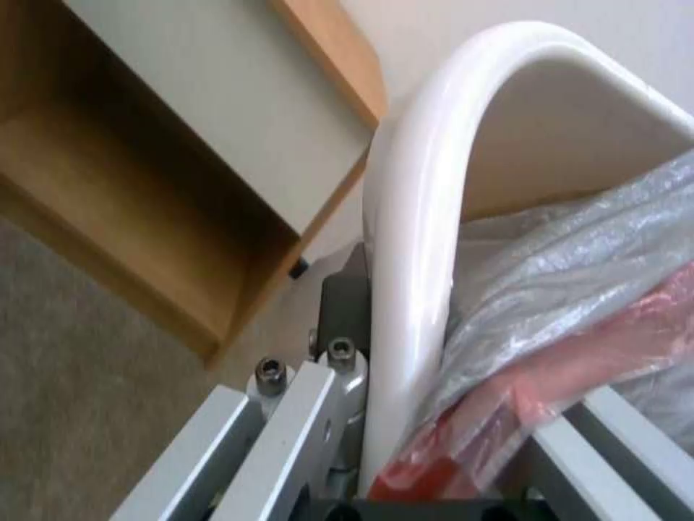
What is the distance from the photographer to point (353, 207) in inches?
32.93

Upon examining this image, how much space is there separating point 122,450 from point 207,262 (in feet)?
0.853

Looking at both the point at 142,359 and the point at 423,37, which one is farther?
the point at 423,37

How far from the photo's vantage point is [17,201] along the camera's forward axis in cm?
47.7

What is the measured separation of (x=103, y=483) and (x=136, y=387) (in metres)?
0.105

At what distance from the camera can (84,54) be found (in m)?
0.585

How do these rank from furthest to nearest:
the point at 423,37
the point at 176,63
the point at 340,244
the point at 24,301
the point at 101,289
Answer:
the point at 340,244 → the point at 423,37 → the point at 101,289 → the point at 24,301 → the point at 176,63

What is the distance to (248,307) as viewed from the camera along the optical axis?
559 millimetres

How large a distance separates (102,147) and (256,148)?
0.349 metres

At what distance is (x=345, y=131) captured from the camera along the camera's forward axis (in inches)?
16.39

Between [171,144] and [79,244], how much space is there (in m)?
0.268

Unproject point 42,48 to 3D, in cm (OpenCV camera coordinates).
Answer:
(-41.0, -21.0, 47.4)

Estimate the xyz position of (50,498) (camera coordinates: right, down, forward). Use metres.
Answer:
(-0.339, 0.208, 0.402)

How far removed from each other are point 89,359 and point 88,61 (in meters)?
0.394

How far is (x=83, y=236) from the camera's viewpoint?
50.1 centimetres

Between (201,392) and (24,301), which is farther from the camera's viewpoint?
(201,392)

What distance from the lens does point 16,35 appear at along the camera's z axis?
417mm

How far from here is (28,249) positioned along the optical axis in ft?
1.622

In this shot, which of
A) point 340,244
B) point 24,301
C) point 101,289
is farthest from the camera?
point 340,244

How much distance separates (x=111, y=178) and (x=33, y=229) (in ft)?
0.390

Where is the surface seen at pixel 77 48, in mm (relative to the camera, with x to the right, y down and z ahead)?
(-425, -247, 556)

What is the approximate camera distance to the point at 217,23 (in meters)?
0.369

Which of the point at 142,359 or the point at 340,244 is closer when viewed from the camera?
the point at 142,359
